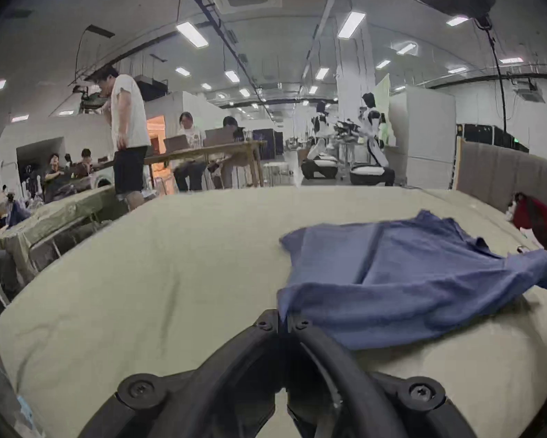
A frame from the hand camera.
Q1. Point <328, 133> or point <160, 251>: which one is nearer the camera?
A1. Point <160, 251>, I think.

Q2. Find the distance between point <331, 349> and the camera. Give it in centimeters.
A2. It's about 7 cm away.

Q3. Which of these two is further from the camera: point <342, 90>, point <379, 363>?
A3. Point <342, 90> is the farther one.

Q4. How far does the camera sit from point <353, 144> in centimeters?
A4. 342 cm.

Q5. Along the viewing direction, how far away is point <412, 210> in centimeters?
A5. Close to 63 cm.

